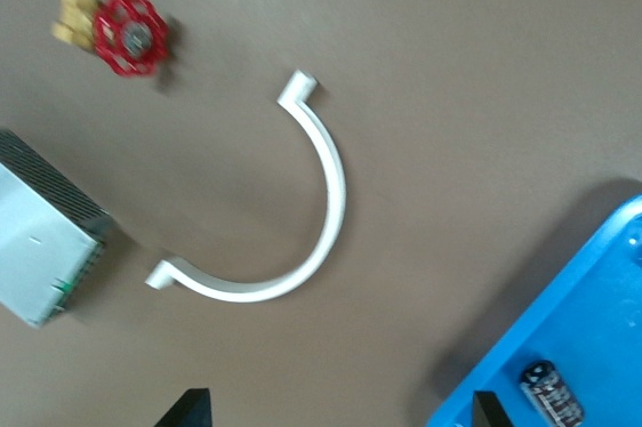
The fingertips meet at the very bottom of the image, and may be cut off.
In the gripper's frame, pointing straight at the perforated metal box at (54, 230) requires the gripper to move up.
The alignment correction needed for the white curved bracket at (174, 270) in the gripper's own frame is 13.7 cm to the left and 3.0 cm up.
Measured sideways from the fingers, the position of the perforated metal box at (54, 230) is 21.9 cm to the left.
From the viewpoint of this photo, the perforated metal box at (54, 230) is 32.0 cm away.
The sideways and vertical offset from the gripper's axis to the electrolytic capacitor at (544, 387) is 13.7 cm to the right and 5.3 cm down.
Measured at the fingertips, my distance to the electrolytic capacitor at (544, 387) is 21.1 cm.
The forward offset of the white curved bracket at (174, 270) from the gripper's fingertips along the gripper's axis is 17.2 cm.
